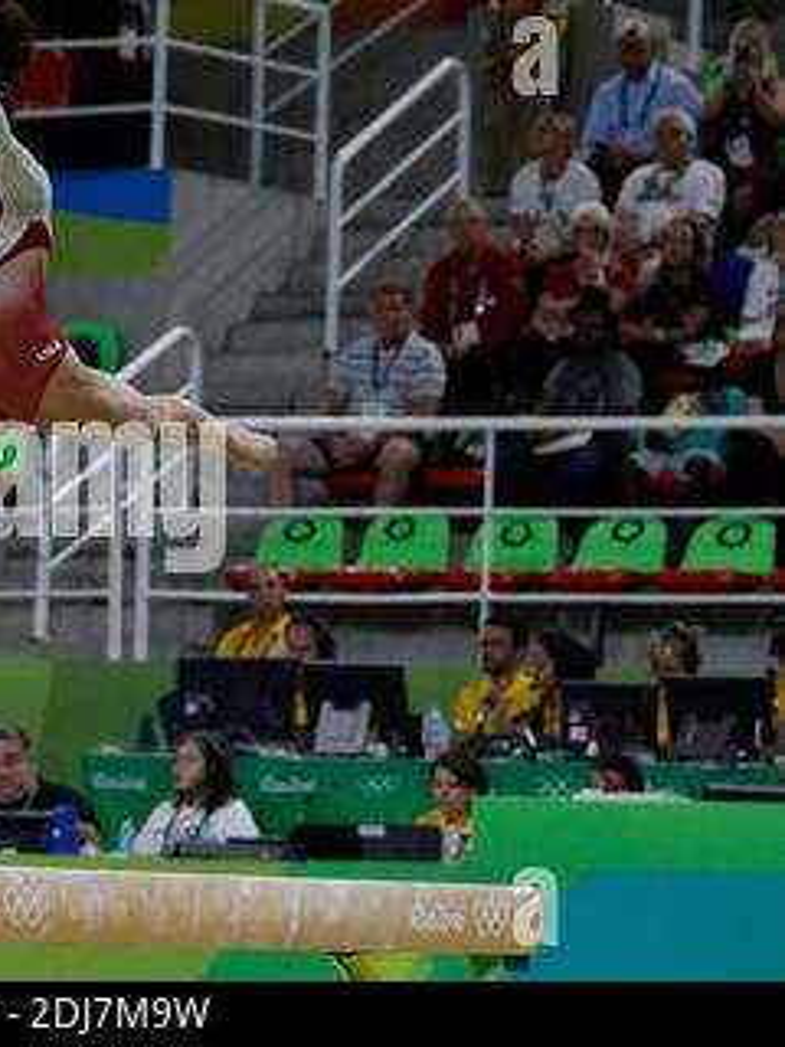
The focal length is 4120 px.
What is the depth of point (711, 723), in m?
14.211
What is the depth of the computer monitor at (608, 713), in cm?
1430.5
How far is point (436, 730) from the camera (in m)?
14.797
